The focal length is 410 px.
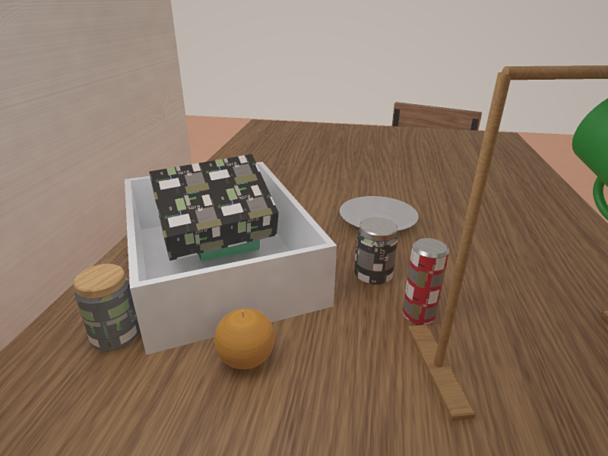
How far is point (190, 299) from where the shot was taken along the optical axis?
0.586m

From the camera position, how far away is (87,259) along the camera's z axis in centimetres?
124.8

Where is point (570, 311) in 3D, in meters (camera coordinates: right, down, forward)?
(0.444, 0.140, 0.691)

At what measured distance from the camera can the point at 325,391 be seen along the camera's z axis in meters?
0.548

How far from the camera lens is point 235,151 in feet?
4.584

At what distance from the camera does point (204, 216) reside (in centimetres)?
70.2

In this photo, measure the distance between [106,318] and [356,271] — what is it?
41.7 cm

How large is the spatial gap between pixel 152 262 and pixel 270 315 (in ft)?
0.959

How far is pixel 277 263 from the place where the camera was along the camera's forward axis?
2.017 feet

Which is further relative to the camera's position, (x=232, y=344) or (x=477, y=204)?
(x=232, y=344)

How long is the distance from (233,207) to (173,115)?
115.8 cm

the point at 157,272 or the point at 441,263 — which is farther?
the point at 157,272

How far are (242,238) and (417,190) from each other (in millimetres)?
579

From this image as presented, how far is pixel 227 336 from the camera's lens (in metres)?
0.544

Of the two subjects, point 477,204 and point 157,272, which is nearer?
point 477,204

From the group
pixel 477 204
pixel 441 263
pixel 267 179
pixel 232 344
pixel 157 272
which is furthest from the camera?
pixel 267 179

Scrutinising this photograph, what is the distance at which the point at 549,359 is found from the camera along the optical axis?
1.965ft

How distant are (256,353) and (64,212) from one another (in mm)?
864

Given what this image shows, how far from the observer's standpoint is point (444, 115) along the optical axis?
200.5cm

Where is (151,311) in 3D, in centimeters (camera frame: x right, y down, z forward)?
(-21.0, 11.5, 57.2)

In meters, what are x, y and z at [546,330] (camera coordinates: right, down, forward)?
(0.382, 0.161, 0.653)

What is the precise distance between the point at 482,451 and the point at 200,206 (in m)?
0.540

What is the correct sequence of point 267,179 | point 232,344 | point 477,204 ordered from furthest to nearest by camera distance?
point 267,179
point 232,344
point 477,204
